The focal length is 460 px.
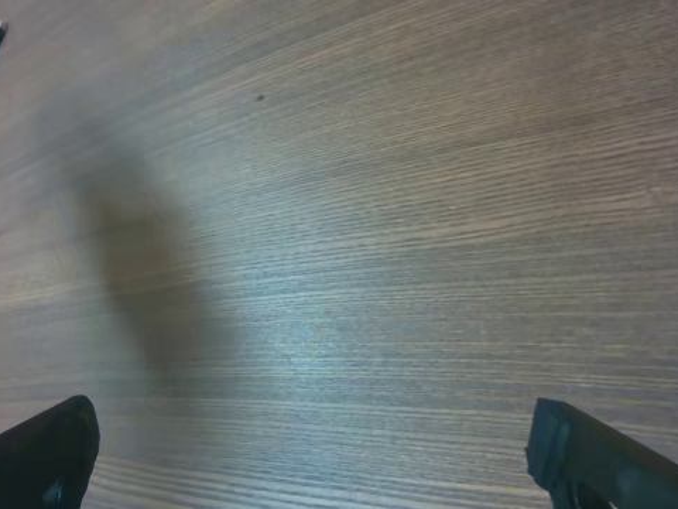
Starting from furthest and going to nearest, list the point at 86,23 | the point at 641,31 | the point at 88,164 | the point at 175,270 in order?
the point at 86,23, the point at 88,164, the point at 175,270, the point at 641,31

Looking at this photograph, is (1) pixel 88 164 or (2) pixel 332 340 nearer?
(2) pixel 332 340

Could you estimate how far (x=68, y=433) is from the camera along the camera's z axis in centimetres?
8.2

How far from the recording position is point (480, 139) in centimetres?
24.5

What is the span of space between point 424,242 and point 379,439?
10.8cm

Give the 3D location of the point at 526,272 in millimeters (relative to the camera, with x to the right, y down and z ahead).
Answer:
(91, 9, 226)

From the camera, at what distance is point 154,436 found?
0.315 m

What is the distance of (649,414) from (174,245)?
11.66 inches

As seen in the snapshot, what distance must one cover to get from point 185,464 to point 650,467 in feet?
0.972

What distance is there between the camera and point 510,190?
235 mm

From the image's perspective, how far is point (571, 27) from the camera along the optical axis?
0.764ft

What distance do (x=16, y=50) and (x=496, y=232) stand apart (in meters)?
0.542

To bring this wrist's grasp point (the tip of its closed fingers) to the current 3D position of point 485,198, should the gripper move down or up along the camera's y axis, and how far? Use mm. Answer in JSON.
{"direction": "up", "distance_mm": 63}

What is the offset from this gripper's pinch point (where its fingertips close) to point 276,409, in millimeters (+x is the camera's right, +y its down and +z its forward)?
(-34, 59, 181)

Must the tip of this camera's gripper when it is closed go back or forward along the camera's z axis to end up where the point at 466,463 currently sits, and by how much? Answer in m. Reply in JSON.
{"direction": "forward", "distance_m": 0.130}

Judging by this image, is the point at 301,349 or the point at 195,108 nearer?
the point at 301,349

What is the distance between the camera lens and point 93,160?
39.1cm

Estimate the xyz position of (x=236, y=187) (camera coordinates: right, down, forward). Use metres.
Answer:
(-0.071, -0.046, 0.315)

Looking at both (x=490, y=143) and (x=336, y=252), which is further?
(x=336, y=252)

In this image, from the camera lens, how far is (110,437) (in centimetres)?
33.4

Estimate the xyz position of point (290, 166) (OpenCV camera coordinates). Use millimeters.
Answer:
(-32, -57, 297)

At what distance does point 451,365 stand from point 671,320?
9.6cm

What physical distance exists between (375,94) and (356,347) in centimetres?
15.0

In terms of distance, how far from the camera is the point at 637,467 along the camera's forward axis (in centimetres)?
6.8

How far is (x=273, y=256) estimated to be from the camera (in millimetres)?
292

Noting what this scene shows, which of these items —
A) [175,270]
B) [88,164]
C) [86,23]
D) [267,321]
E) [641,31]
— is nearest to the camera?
[641,31]

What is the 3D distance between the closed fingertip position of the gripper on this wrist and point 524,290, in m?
0.161
